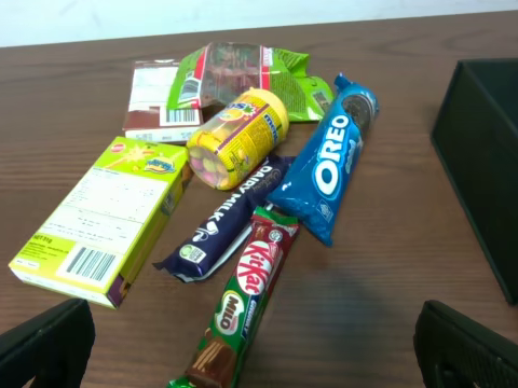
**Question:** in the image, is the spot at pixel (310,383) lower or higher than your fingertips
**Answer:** lower

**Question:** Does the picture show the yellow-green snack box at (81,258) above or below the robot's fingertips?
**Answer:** above

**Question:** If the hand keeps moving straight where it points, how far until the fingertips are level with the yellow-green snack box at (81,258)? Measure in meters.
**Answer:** approximately 0.125 metres

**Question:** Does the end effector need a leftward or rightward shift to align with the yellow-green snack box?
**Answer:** left

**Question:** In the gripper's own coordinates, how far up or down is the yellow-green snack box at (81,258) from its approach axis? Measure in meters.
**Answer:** down 0.072 metres

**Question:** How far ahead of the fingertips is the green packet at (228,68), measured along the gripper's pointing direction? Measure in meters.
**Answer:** approximately 0.347 metres

